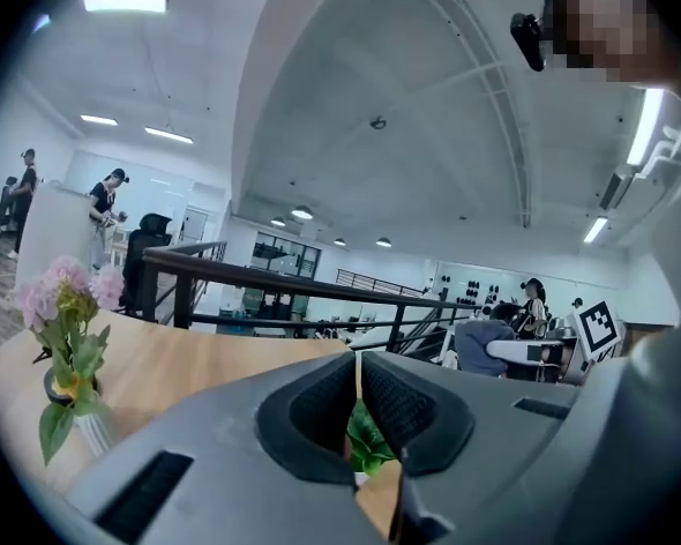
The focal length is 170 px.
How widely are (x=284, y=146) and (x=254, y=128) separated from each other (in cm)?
244.9

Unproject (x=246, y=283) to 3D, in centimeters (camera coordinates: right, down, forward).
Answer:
(-38.8, 4.6, 67.9)

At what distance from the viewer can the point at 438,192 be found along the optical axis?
3.575m

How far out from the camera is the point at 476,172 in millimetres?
2485

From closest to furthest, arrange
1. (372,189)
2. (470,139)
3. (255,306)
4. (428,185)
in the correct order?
(470,139)
(428,185)
(372,189)
(255,306)

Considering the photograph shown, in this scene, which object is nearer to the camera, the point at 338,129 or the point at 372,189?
the point at 338,129

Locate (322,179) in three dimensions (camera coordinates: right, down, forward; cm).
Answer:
(-50.7, -250.0, 435.2)

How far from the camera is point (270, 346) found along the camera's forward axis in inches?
24.97

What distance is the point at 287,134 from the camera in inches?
111.35

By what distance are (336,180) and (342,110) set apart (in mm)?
2209

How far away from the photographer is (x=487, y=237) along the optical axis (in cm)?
385.3

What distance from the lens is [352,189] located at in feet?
15.004

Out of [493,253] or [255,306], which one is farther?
[255,306]

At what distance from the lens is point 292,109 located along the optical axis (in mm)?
2181

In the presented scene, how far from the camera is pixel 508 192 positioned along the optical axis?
2.514 metres

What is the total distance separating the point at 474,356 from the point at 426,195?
466.0 centimetres

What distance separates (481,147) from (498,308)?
9.215 feet

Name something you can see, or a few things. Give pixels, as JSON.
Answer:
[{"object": "plant", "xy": [368, 441]}]
